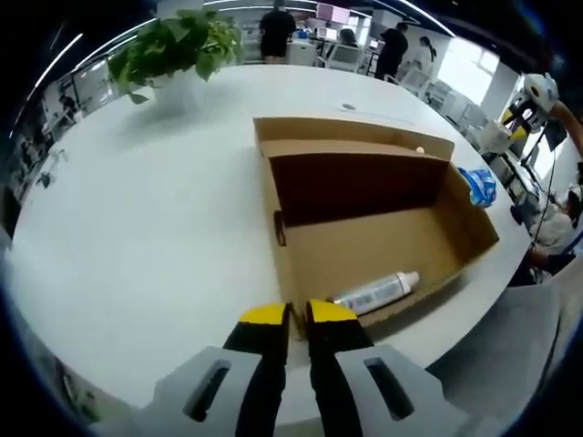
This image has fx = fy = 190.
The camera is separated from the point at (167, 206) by 22.8 centimeters.
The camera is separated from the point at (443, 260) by 22.8 centimeters.
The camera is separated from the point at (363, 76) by 84.2 centimeters.
